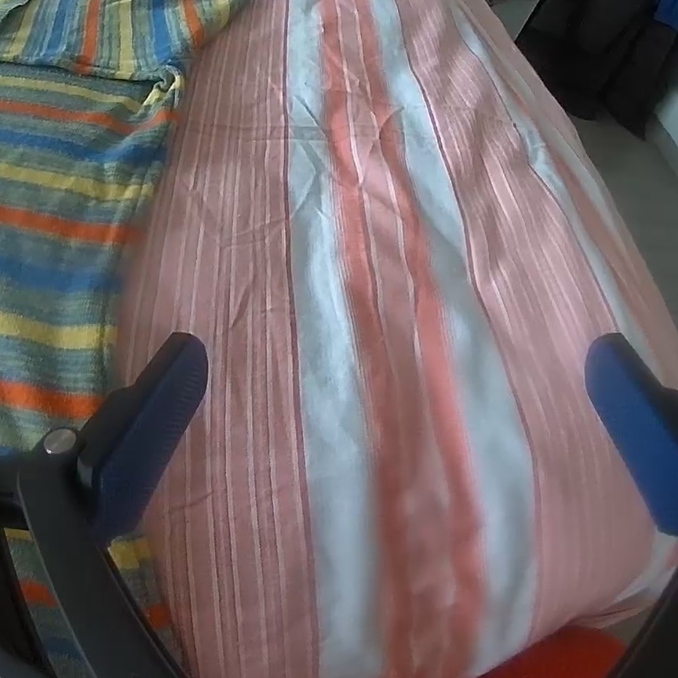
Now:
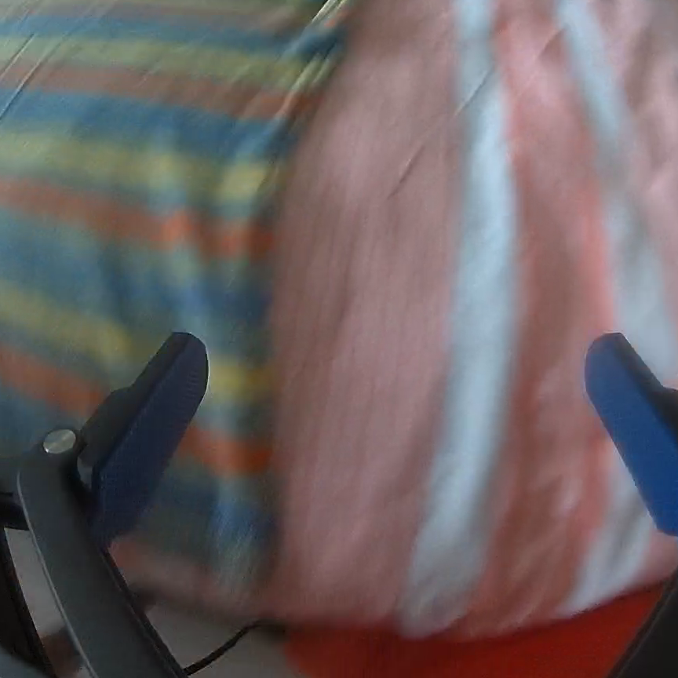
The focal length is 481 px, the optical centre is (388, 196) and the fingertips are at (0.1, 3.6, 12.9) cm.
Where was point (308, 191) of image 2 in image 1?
[146, 325]
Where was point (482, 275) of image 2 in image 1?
[332, 405]
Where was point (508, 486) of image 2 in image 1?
[389, 597]
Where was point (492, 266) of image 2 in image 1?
[340, 393]
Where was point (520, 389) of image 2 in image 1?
[384, 512]
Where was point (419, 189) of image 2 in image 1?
[259, 316]
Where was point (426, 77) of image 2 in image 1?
[260, 175]
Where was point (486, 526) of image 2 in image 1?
[379, 633]
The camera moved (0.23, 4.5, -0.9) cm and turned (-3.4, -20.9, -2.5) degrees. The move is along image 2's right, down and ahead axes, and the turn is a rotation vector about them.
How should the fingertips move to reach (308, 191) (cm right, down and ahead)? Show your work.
Match in image 1: (146, 325)
Lens distortion: too large to triangulate
Depth by eye ≈ 21.8 cm
Right of the camera = (x - centre x) · depth / focal length = (308 - 388) · 21.8 / 481 = -3.6 cm
Down from the camera = (y - centre y) · depth / focal length = (191 - 196) · 21.8 / 481 = -0.2 cm
From the fingertips = (right, down, depth) - fingertips = (-3.6, -0.2, 21.8) - (0.1, 3.6, 12.9) = (-3.7, -3.8, 8.9) cm
Between the fingers? no
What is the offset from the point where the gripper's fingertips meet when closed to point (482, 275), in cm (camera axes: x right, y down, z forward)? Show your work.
Match in image 1: (332, 405)
Lens distortion: too large to triangulate
Depth by eye ≈ 20.3 cm
Right of the camera = (x - centre x) · depth / focal length = (482 - 388) · 20.3 / 481 = 4.0 cm
Down from the camera = (y - centre y) · depth / focal length = (275 - 196) · 20.3 / 481 = 3.3 cm
From the fingertips = (right, down, depth) - fingertips = (4.0, 3.3, 20.3) - (0.1, 3.6, 12.9) = (3.9, -0.3, 7.4) cm
Between the fingers? no
